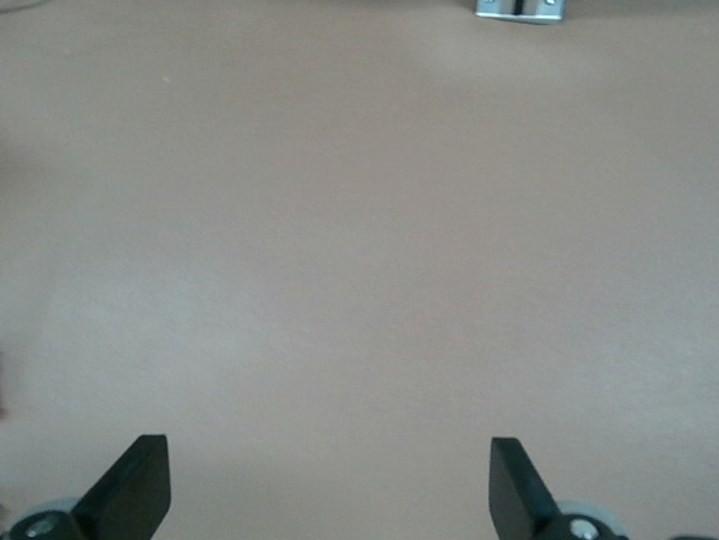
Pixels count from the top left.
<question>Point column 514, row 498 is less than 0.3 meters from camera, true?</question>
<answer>Yep</answer>
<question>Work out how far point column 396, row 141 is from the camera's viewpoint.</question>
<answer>0.517 meters</answer>
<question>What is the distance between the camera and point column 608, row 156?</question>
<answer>0.480 meters</answer>
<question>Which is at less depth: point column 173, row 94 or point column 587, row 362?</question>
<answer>Point column 587, row 362</answer>
